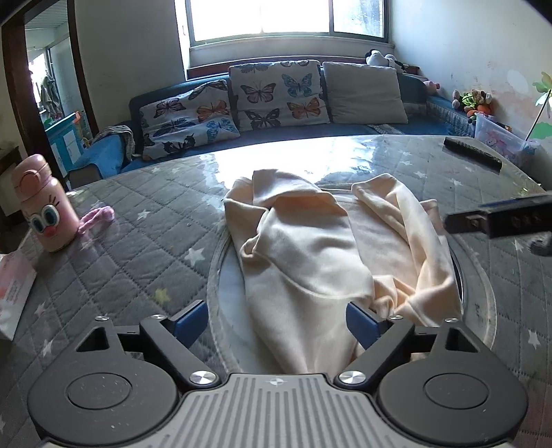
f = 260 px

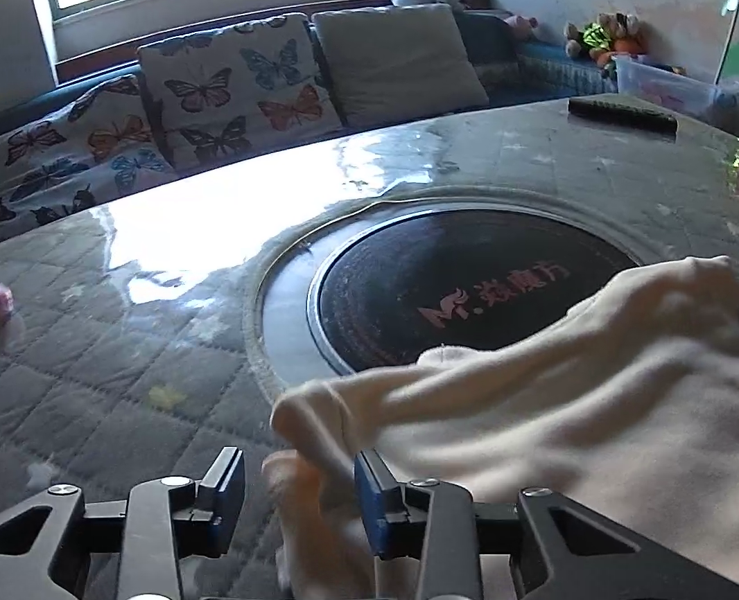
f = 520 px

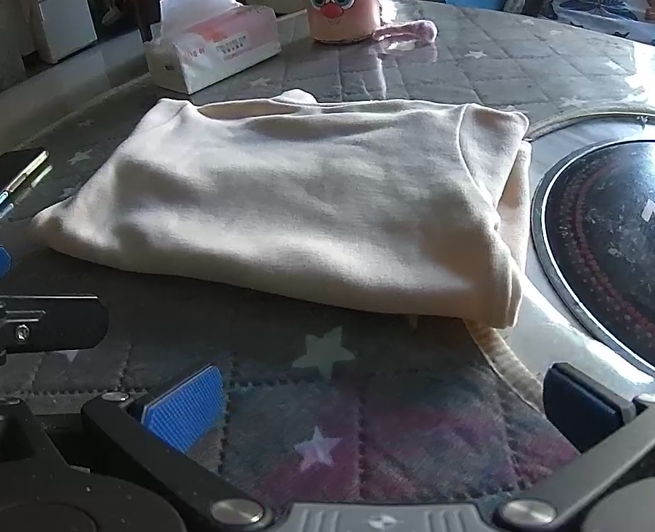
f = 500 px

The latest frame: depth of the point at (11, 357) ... 0.227 m.
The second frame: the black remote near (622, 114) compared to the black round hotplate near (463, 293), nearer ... The black round hotplate.
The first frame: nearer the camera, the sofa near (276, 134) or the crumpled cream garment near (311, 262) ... The crumpled cream garment.
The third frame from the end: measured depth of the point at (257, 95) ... 1.444 m.
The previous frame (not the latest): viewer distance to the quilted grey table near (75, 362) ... 0.281 m.
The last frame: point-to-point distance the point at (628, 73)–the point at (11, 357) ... 0.537 m.
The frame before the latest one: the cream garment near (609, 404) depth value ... 0.186 m.
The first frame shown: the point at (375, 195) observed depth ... 0.328 m.
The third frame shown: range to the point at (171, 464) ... 0.070 m.
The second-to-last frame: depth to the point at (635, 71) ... 1.501 m.
